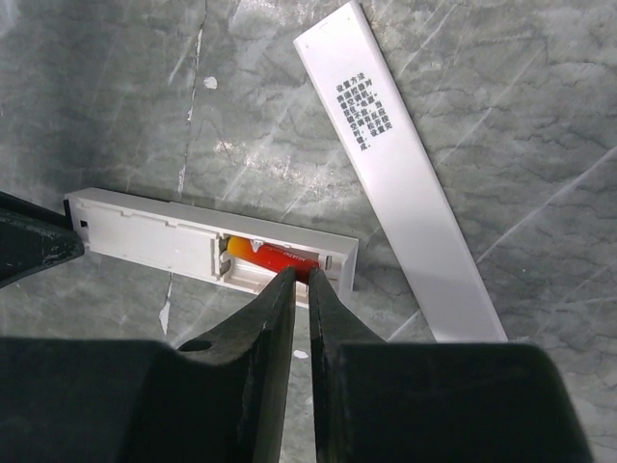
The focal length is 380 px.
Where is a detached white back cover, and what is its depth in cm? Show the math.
Position in the image: (339, 52)
Edge pixels: (370, 199), (432, 169)
Span in pixels = √((432 − 370)² + (199 − 169)²) = 69 px
Actual span ≈ 2.8 cm
Depth = focal length × actual span / span in pixels = 380 × 2.8 / 69 = 15.4 cm
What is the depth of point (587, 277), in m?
0.146
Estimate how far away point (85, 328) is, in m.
0.258
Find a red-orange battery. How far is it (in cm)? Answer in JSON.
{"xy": [271, 258], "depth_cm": 15.7}
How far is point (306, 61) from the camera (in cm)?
14.9
